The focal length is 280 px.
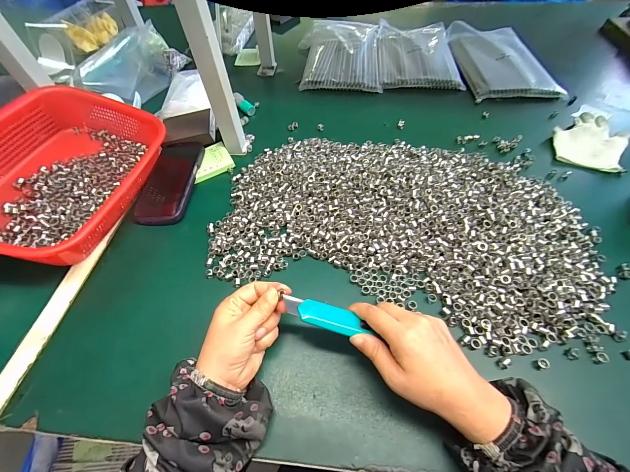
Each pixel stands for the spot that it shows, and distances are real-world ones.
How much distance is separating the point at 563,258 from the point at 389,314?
0.906ft

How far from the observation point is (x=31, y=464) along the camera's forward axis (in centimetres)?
69.8

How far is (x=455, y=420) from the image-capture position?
0.741ft

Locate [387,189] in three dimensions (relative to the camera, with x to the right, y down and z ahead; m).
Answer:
(0.108, -0.069, 0.420)

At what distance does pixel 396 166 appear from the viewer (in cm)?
44.0

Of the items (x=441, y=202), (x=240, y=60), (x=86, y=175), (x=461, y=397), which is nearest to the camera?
(x=461, y=397)

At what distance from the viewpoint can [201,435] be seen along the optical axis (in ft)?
0.752

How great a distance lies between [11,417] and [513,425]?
1.555 ft

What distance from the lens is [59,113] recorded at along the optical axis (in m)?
0.477

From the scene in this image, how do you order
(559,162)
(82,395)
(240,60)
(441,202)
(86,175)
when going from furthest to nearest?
1. (240,60)
2. (559,162)
3. (86,175)
4. (441,202)
5. (82,395)

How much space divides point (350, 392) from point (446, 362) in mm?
108

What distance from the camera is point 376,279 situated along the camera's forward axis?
0.360 metres

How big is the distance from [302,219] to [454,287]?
0.713ft

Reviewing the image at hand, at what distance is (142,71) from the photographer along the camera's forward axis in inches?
27.60

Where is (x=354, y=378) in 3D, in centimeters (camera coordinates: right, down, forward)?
(4.2, 15.3, 30.1)

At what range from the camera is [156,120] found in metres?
0.473

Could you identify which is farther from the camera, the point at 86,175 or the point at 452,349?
the point at 86,175

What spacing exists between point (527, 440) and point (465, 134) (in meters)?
0.483

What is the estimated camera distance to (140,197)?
456 millimetres

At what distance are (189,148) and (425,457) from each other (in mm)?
556

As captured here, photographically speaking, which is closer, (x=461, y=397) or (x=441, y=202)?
(x=461, y=397)

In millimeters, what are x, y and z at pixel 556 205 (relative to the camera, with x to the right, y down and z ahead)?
(353, -44, 411)

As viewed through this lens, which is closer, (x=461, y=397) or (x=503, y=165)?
(x=461, y=397)
